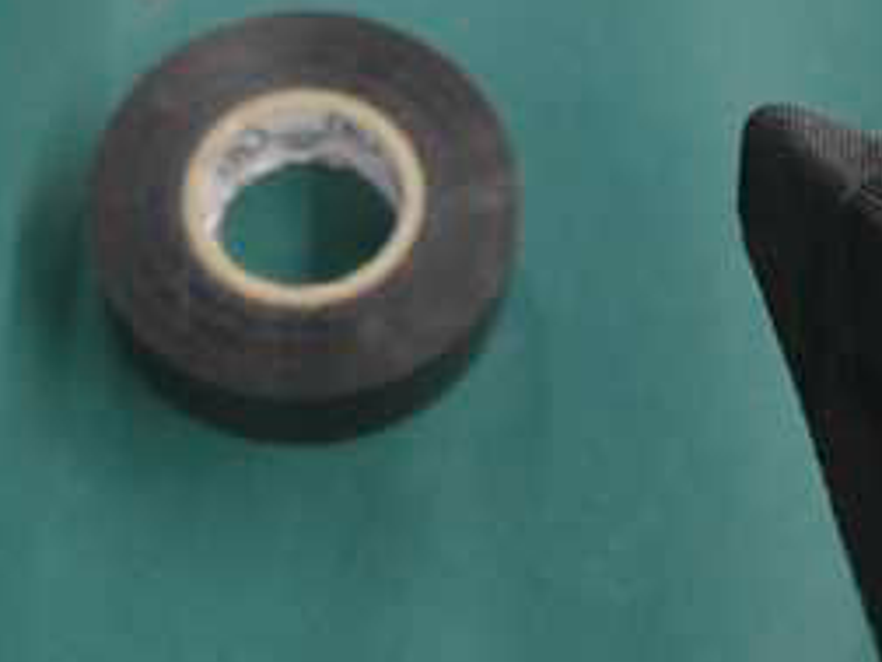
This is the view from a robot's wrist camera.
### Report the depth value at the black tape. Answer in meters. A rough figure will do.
0.32 m

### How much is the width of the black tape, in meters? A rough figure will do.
0.06 m

